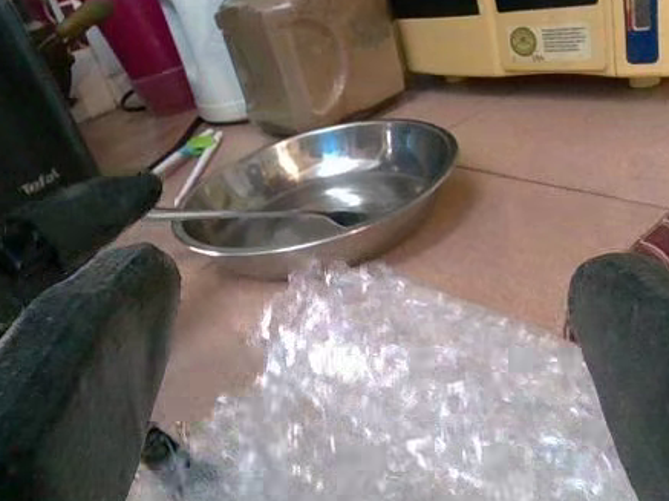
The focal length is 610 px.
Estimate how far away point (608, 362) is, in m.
0.088
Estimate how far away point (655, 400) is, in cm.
7.5
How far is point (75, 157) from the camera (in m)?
0.419
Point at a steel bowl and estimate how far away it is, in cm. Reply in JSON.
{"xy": [383, 169], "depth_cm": 37.0}
